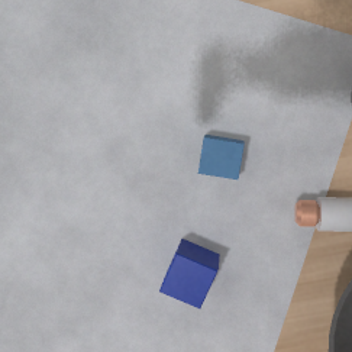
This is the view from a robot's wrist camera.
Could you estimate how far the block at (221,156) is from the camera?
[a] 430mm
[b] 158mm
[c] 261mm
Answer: [c]
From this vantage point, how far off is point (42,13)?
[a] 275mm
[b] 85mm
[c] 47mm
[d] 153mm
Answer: [a]
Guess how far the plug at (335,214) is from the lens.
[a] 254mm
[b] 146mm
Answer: [a]
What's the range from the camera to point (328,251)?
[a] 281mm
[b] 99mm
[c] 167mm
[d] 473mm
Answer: [a]
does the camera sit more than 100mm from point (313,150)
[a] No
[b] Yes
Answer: [b]
